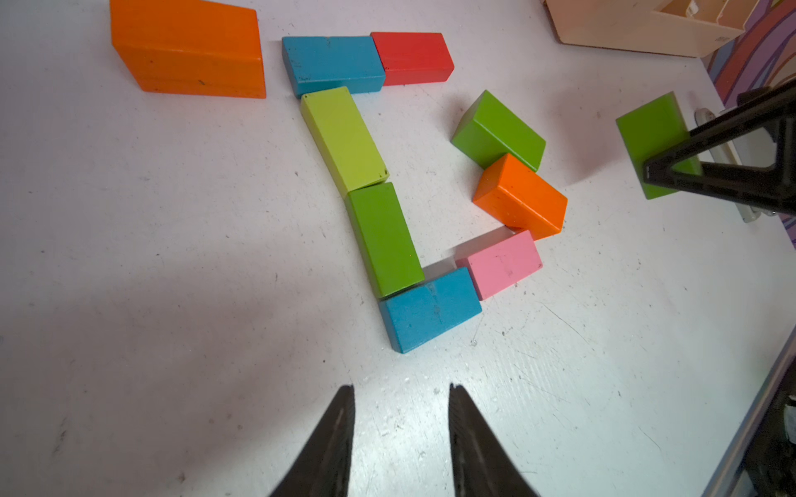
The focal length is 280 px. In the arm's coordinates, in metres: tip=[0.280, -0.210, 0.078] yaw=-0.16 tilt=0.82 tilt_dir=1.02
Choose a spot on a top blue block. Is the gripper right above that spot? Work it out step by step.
Top blue block: at (338, 61)
Spot straight below the gripper: (354, 373)
Error right in the image ≈ -0.022 m
Error up in the image ≈ 0.174 m
Image right, in the arm's axes = (cos(yaw), sin(yaw)) = (cos(-0.16), sin(-0.16)) = (0.987, -0.159)
Image up, in the arm's axes = (-sin(yaw), cos(yaw)) = (0.159, 0.987)
Move = error right · image right + error up · image up = -0.022 · (0.987, -0.159) + 0.174 · (0.159, 0.987) = (0.006, 0.175) m
Goal = tip + move = (0.280, -0.210) + (0.006, 0.175) = (0.286, -0.035) m
Distance to move = √(0.006² + 0.175²) = 0.175 m
Lined up (within 0.02 m)? 0.175 ≥ 0.02, so no
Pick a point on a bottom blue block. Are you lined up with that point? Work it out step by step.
Bottom blue block: at (432, 307)
Spot straight below the gripper: (354, 373)
Error right in the image ≈ 0.041 m
Error up in the image ≈ 0.033 m
Image right, in the arm's axes = (cos(yaw), sin(yaw)) = (cos(-0.16), sin(-0.16)) = (0.987, -0.159)
Image up, in the arm's axes = (-sin(yaw), cos(yaw)) = (0.159, 0.987)
Move = error right · image right + error up · image up = 0.041 · (0.987, -0.159) + 0.033 · (0.159, 0.987) = (0.046, 0.026) m
Goal = tip + move = (0.280, -0.210) + (0.046, 0.026) = (0.326, -0.184) m
Distance to move = √(0.046² + 0.026²) = 0.053 m
Lined up (within 0.02 m)? 0.053 ≥ 0.02, so no
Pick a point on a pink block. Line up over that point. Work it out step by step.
Pink block: at (510, 261)
Spot straight below the gripper: (354, 373)
Error right in the image ≈ 0.101 m
Error up in the image ≈ 0.064 m
Image right, in the arm's axes = (cos(yaw), sin(yaw)) = (cos(-0.16), sin(-0.16)) = (0.987, -0.159)
Image up, in the arm's axes = (-sin(yaw), cos(yaw)) = (0.159, 0.987)
Move = error right · image right + error up · image up = 0.101 · (0.987, -0.159) + 0.064 · (0.159, 0.987) = (0.110, 0.047) m
Goal = tip + move = (0.280, -0.210) + (0.110, 0.047) = (0.390, -0.163) m
Distance to move = √(0.110² + 0.047²) = 0.120 m
Already lined up (within 0.02 m)? 0.120 ≥ 0.02, so no
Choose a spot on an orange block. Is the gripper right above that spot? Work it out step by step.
Orange block: at (186, 45)
Spot straight below the gripper: (354, 373)
Error right in the image ≈ -0.093 m
Error up in the image ≈ 0.142 m
Image right, in the arm's axes = (cos(yaw), sin(yaw)) = (cos(-0.16), sin(-0.16)) = (0.987, -0.159)
Image up, in the arm's axes = (-sin(yaw), cos(yaw)) = (0.159, 0.987)
Move = error right · image right + error up · image up = -0.093 · (0.987, -0.159) + 0.142 · (0.159, 0.987) = (-0.069, 0.155) m
Goal = tip + move = (0.280, -0.210) + (-0.069, 0.155) = (0.211, -0.055) m
Distance to move = √((-0.069)² + 0.155²) = 0.170 m
Lined up (within 0.02 m)? 0.170 ≥ 0.02, so no
